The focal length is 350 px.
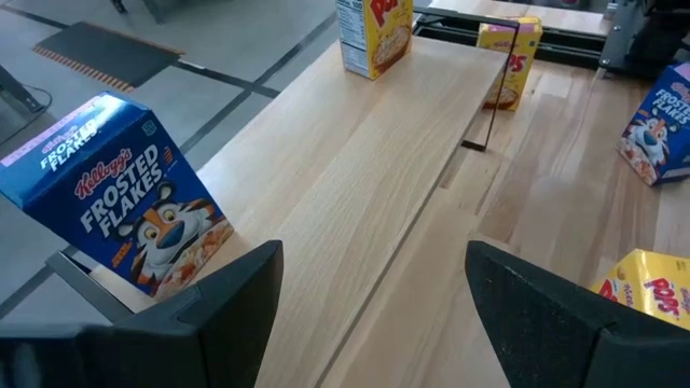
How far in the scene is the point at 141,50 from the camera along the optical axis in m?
2.655

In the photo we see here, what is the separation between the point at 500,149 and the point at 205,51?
259.2cm

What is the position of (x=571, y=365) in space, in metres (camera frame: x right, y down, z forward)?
(0.041, 0.031, 0.063)

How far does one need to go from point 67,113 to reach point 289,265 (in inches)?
107.83

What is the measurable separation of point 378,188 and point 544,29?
555mm

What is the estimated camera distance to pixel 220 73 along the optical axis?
230.3cm

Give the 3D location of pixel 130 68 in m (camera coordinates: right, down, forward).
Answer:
(-1.566, -0.931, 2.501)

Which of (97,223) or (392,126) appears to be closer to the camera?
(97,223)

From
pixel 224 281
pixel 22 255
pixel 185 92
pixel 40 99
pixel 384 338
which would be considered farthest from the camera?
pixel 40 99

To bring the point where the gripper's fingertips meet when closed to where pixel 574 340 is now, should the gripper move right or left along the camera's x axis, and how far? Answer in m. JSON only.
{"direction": "right", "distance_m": 0.031}

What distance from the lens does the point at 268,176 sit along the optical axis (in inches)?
11.96

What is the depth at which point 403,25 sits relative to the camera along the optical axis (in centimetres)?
36.2

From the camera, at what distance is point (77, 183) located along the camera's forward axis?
0.537 feet

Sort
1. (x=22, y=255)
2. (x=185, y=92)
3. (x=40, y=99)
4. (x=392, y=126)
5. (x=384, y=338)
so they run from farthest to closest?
(x=40, y=99), (x=185, y=92), (x=22, y=255), (x=384, y=338), (x=392, y=126)

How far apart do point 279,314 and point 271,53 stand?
8.064ft

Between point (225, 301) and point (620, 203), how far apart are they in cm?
49.0

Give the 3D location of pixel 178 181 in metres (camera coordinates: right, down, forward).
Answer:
(-0.103, -0.009, 0.211)

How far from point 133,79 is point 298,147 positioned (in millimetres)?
2647

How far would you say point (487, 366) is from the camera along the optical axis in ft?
1.067

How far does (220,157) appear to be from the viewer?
325mm

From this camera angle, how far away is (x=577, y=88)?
21.32 inches

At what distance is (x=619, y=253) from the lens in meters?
0.374

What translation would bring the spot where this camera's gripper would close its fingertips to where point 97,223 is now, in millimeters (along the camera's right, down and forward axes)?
(-139, -5, 69)

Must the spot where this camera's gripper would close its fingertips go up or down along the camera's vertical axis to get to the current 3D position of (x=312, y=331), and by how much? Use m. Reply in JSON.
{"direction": "down", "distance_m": 0.065}

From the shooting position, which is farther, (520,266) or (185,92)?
(185,92)

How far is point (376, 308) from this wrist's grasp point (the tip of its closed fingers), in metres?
0.282

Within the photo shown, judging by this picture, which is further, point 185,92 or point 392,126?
point 185,92
